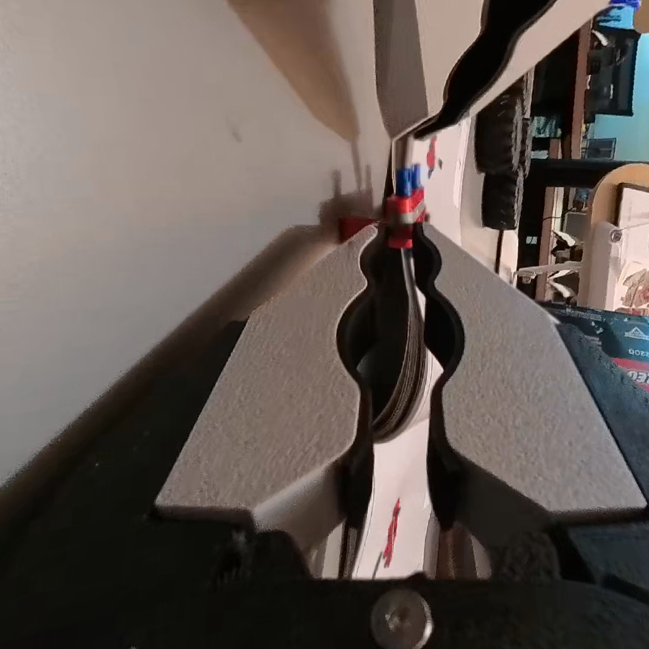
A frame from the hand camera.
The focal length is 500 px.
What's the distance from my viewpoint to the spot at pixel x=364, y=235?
About 12 cm from the camera.

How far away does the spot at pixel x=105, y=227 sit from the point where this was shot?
About 8 cm.

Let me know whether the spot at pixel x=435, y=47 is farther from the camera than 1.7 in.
Yes

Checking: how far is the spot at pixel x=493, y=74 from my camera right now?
Looks like 12 cm.

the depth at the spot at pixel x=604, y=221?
Roughly 40 cm.

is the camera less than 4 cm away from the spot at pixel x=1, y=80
No

